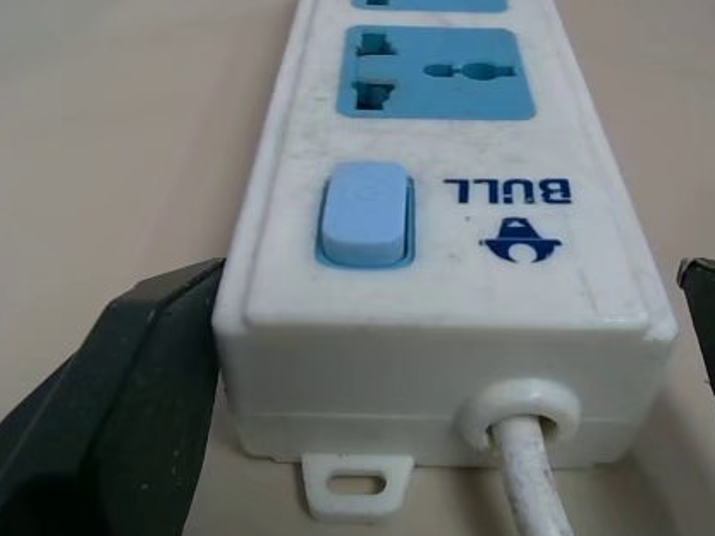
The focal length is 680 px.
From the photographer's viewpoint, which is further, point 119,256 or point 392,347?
point 119,256

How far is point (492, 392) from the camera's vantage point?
85mm

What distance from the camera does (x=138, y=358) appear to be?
0.234 feet

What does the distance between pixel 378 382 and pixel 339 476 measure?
0.87 inches

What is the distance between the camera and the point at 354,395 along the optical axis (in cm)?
8.8

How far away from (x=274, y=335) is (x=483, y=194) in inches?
1.37

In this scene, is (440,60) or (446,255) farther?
(440,60)

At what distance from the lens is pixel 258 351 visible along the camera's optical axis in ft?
0.27

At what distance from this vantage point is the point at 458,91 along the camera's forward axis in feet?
0.37

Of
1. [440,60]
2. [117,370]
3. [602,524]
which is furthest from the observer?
[440,60]

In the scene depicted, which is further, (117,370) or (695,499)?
(695,499)

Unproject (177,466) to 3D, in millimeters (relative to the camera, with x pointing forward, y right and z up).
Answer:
(82, -21, -23)

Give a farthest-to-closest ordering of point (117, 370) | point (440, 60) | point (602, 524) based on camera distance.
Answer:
point (440, 60)
point (602, 524)
point (117, 370)

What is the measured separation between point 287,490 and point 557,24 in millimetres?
98

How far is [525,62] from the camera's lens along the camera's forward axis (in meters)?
0.12

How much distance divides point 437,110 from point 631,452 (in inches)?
2.43

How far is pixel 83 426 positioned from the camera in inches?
2.47

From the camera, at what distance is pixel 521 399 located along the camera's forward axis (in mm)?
83

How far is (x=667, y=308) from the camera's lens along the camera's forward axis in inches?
3.10

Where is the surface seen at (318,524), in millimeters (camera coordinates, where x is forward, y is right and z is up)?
(99, -5, -37)

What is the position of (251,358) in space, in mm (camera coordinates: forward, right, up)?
(84, -13, -11)
